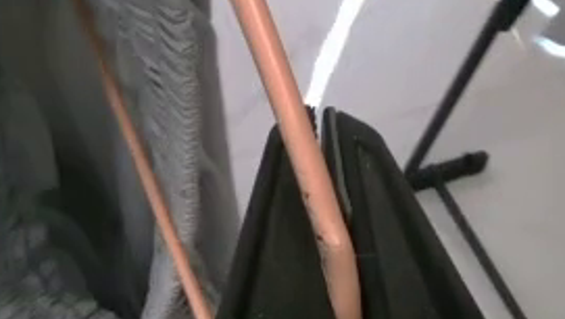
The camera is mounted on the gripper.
Where along the depth axis is the surface at (461, 38), counting from the camera? [meters] Answer in a sentence.
The depth at the surface at (461, 38) is 1.61 m.

Say the depth of the surface at (324, 96). [meters] Answer in a sentence.
The picture puts the surface at (324, 96) at a depth of 1.42 m.

I need to know which of the surface at (513, 205) and the surface at (359, 23) is farther from the camera. Answer in a sentence.
Checking the surface at (513, 205) against the surface at (359, 23), the farther from the camera turns out to be the surface at (359, 23).

